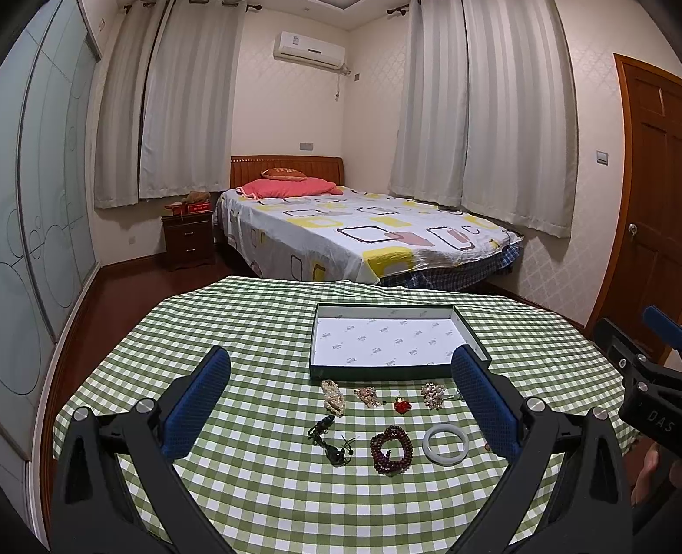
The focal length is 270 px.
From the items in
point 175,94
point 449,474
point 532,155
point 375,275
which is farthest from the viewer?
point 175,94

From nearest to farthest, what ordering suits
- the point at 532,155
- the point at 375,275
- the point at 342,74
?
the point at 375,275 < the point at 532,155 < the point at 342,74

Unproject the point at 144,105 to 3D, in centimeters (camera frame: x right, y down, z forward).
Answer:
(-172.2, -149.2, 149.1)

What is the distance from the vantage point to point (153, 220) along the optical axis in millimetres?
2033

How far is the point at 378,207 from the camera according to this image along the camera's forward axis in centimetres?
181.2

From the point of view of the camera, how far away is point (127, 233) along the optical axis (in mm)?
1903

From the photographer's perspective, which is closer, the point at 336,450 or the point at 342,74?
the point at 336,450

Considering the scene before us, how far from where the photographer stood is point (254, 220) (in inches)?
61.67

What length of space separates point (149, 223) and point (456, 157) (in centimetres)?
274.0

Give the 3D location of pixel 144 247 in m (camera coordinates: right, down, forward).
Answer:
(-1.890, -0.277, 2.053)

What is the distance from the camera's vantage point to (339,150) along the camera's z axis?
9.991 feet

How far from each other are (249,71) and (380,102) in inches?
56.23

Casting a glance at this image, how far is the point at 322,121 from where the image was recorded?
2.773 metres

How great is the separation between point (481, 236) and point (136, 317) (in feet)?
7.205

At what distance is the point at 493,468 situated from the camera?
0.248m

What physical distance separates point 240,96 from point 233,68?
13.45 inches

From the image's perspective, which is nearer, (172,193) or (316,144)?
(172,193)

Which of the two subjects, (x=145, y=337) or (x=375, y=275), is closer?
(x=145, y=337)

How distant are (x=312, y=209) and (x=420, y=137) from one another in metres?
1.259

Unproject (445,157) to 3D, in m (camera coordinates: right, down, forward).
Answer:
(0.831, -0.945, 1.868)

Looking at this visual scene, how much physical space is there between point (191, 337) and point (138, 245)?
88.96 inches

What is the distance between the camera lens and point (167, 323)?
0.528 metres

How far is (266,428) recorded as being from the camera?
0.324 m
